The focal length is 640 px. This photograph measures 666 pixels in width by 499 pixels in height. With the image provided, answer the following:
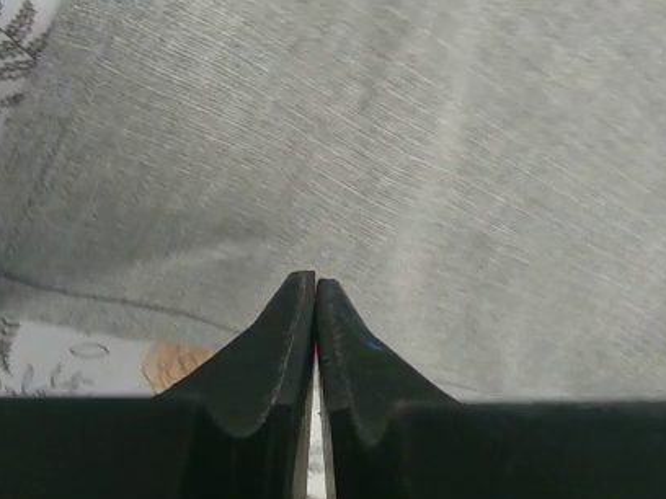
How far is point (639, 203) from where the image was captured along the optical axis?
223 mm

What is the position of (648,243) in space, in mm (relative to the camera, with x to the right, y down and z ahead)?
(118, -2, 241)

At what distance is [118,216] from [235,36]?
0.162 feet

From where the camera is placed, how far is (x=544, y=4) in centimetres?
15.8

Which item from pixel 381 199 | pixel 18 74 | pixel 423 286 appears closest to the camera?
pixel 18 74

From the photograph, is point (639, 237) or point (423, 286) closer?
point (423, 286)

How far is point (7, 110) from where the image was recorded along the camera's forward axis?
0.123 meters

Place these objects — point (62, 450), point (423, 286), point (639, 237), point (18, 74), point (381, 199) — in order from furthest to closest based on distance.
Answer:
point (639, 237) → point (423, 286) → point (381, 199) → point (18, 74) → point (62, 450)

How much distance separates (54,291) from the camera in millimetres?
152

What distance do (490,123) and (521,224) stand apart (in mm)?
44

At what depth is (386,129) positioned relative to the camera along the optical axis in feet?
0.529

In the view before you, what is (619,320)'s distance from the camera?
26.6 cm

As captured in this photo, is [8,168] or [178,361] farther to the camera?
[178,361]

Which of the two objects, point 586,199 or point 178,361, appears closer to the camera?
point 178,361

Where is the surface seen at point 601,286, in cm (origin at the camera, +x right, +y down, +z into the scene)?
(10.2, 1.4, 24.6)

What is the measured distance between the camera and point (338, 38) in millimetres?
141

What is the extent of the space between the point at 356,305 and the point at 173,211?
2.72 inches

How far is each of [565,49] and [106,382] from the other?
15.4 cm

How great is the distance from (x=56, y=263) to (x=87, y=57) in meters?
0.051

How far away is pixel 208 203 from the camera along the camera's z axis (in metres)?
0.154

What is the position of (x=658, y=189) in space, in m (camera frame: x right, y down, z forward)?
(0.114, -0.021, 0.224)

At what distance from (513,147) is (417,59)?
4.7 cm

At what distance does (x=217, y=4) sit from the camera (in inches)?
4.99
